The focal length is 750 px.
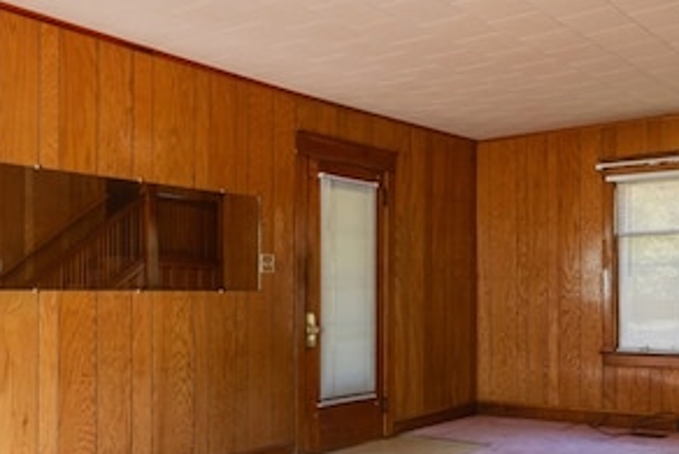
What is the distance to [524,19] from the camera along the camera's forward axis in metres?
3.97

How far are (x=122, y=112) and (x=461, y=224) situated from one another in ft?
11.0

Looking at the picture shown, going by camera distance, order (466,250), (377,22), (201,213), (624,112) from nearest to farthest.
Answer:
1. (377,22)
2. (201,213)
3. (624,112)
4. (466,250)

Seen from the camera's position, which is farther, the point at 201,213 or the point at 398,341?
the point at 398,341

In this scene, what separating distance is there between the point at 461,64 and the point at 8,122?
2542 mm

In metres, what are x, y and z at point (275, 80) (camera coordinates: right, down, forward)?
(-0.39, -0.96, 5.20)

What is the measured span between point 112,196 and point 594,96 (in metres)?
3.35

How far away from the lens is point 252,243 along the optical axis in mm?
5107

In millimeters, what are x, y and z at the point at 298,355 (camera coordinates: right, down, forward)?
(-266, 903, 5294)

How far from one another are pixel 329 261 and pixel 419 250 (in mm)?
1032

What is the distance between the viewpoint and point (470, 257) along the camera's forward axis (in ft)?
22.9

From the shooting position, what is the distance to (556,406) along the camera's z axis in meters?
6.34

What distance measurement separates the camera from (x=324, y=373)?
5.56m

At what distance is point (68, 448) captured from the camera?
4148 mm

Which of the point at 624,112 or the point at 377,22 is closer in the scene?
the point at 377,22

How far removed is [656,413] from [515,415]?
1330 millimetres

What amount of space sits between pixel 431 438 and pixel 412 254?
5.02 feet

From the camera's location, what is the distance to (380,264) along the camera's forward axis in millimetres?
6013

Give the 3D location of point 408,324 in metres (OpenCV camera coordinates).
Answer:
(0.59, 0.82, 6.21)

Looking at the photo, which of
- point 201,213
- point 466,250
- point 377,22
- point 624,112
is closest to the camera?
point 377,22

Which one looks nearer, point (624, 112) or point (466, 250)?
point (624, 112)

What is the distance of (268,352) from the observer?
5.12 metres

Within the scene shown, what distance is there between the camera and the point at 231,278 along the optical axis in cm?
500
